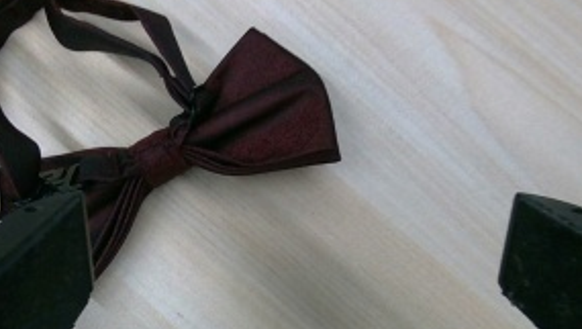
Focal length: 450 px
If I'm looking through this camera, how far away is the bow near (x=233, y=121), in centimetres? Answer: 14.8 centimetres
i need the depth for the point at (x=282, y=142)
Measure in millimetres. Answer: 148 millimetres
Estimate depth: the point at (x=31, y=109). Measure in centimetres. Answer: 16.2 centimetres
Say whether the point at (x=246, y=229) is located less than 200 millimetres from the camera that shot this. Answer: yes
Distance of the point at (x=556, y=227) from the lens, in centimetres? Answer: 8.2 centimetres
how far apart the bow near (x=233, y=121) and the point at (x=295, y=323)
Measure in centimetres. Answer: 7.6 centimetres
